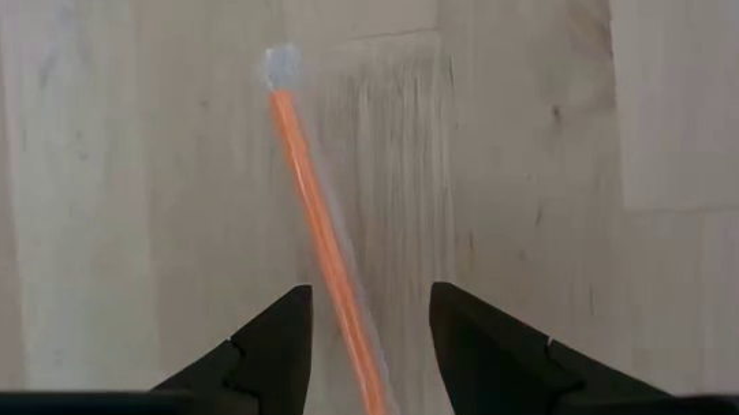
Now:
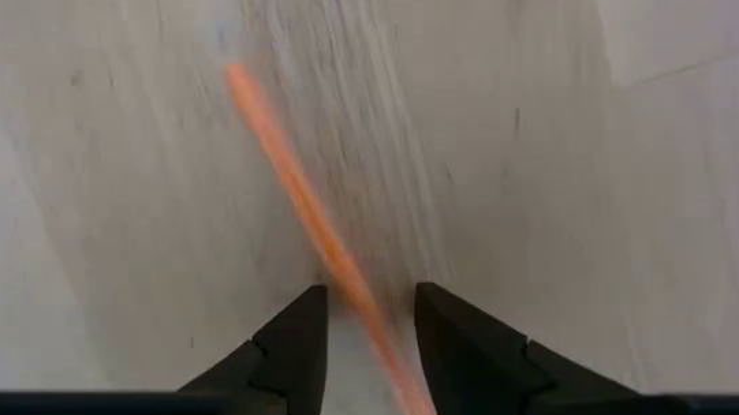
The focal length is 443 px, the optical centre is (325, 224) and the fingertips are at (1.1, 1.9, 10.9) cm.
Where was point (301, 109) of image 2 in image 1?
[367, 166]
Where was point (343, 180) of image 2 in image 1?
[386, 224]
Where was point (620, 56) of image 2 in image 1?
[635, 187]
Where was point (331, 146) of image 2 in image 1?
[383, 197]
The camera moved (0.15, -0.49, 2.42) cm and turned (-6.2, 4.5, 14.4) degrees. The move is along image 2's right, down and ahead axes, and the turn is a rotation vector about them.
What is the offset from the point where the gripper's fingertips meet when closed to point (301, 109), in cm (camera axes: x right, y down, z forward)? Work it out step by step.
In image 1: (367, 166)
Lens distortion: small
Without the rotation = (367, 166) rotated by (6.2, -4.5, -14.4) degrees = (311, 113)
Shift in x = 311 − 301 = 10 px
Pixels from centre = 311 − 325 = -14 px
Depth = (focal length × move right − pixels from centre × move ahead) / shift = (443 × 0.15 − (-14) × 2.42) / 10 = (66.45 − (-33.88)) / 10 = 100.33 / 10 = 10.0 cm
Right of the camera = (x − centre x) × depth / focal length = (301 − 325) × 10.0 / 443 = -0.5 cm
Down from the camera = (y − centre y) × depth / focal length = (109 − 224) × 10.0 / 443 = -2.6 cm
From the fingertips = (right, down, depth) − fingertips = (-0.5, -2.6, 10.0) − (1.1, 1.9, 10.9) = (-1.6, -4.5, -0.9) cm
Between the fingers? no
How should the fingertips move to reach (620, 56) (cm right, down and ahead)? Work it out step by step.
In image 1: (635, 187)
Lens distortion: small
Without the rotation = (635, 187) rotated by (6.2, -4.5, -14.4) degrees = (569, 71)
Shift in x = 569 − 620 = -51 px
Pixels from centre = 569 − 325 = 244 px
Depth = (focal length × move right − pixels from centre × move ahead) / shift = (443 × 0.15 − 244 × 2.42) / (-51) = (66.45 − 590.48) / (-51) = -524.03 / (-51) = 10.3 cm
Right of the camera ≈ 7.0 cm
Down from the camera ≈ -4.0 cm
From the fingertips = (right, down, depth) − fingertips = (7.0, -4.0, 10.3) − (1.1, 1.9, 10.9) = (5.9, -5.9, -0.6) cm
Between the fingers? no
